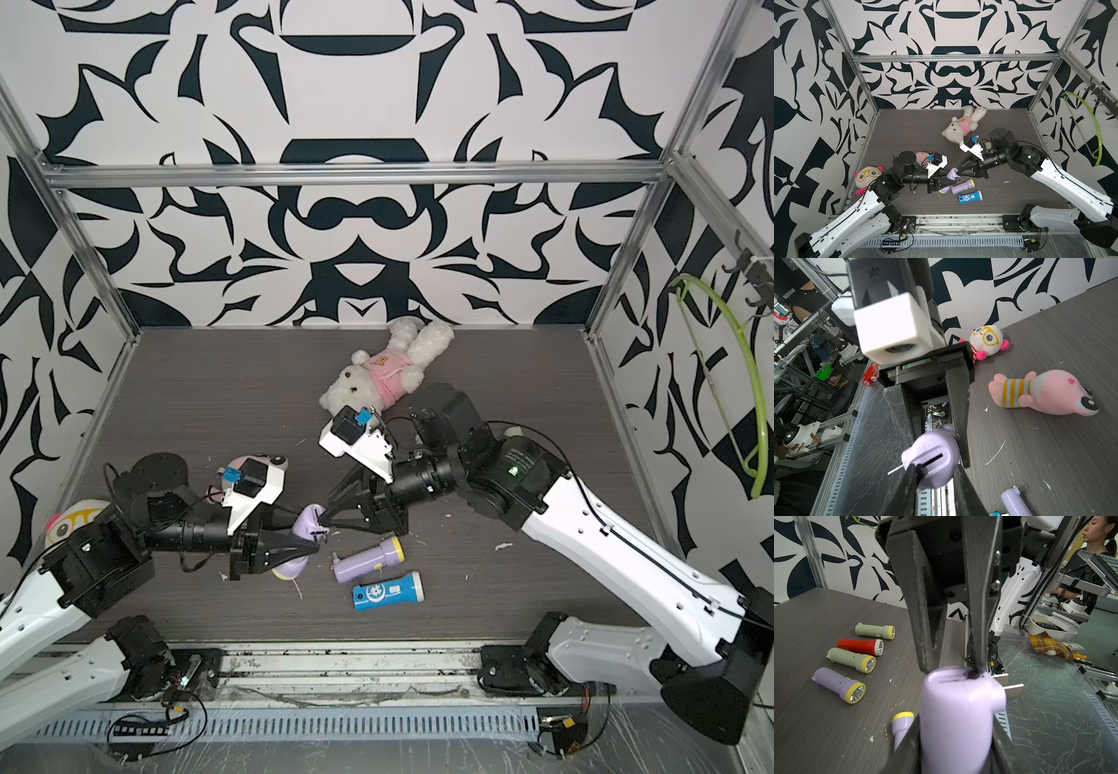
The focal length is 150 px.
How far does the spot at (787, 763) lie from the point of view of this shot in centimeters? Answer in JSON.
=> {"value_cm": 27.8}
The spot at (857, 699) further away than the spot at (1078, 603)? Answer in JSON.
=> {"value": false}
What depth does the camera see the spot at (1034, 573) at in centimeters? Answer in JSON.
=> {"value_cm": 34.9}
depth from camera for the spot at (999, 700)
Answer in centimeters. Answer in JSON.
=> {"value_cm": 6.8}
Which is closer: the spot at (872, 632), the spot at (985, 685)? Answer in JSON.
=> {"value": "spot at (985, 685)"}
